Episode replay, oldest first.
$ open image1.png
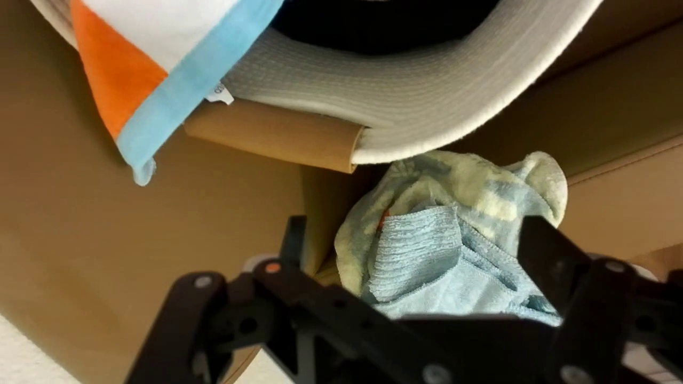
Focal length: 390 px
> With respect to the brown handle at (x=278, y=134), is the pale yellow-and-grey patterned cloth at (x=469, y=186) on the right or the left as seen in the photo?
right
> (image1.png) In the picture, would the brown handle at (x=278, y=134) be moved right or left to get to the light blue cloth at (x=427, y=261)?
right
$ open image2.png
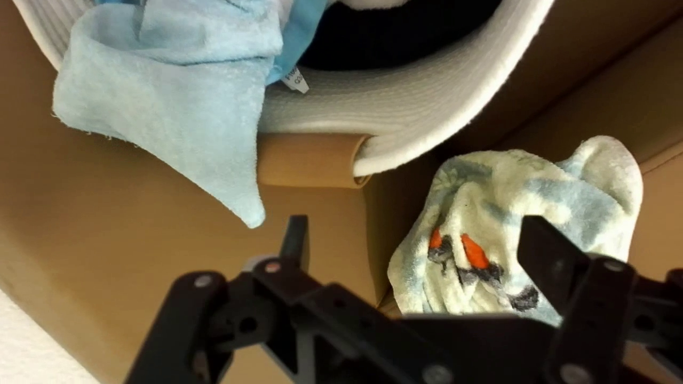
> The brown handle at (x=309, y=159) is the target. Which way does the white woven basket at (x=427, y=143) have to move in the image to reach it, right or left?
left
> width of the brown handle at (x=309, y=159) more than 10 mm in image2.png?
Yes.
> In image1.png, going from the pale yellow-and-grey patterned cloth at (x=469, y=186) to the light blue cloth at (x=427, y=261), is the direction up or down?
down
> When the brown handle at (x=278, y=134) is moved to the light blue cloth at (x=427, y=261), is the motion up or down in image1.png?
down
